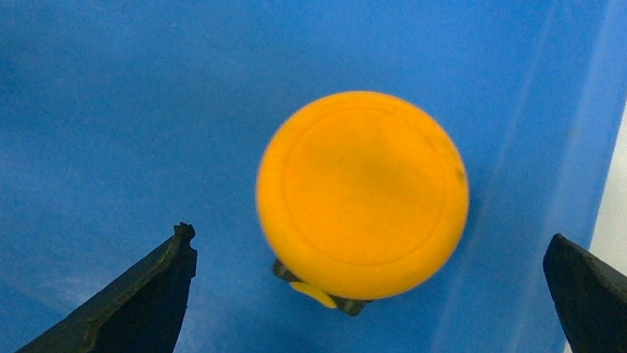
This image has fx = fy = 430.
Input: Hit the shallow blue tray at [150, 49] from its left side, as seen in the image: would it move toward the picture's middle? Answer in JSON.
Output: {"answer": "yes"}
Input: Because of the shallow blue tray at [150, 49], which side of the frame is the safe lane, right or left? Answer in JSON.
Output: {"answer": "right"}
